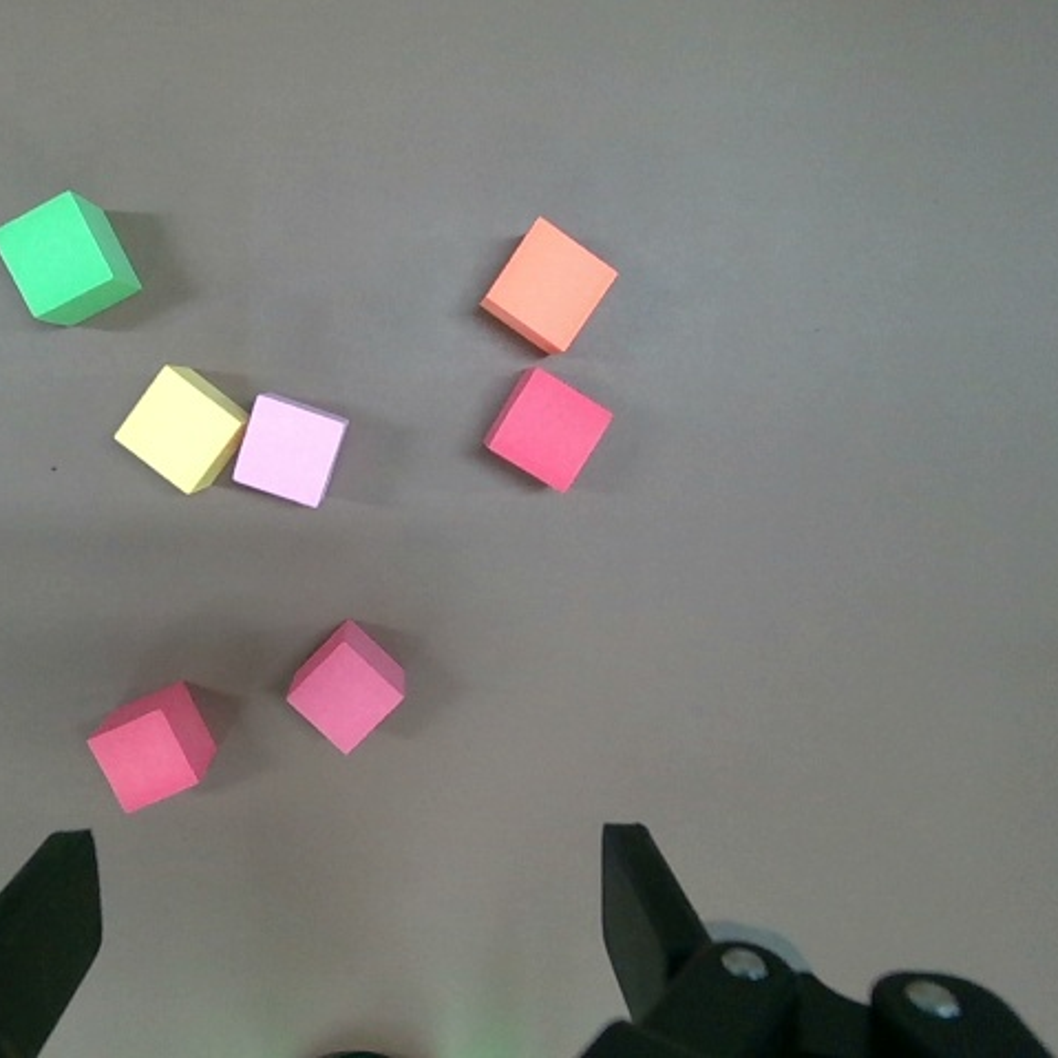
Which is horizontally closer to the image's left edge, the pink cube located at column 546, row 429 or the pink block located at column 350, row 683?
the pink block
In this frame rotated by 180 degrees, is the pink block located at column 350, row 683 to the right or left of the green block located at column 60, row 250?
left
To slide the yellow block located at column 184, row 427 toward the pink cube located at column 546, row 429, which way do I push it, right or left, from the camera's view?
right
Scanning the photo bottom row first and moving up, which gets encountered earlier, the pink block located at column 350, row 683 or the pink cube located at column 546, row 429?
the pink block
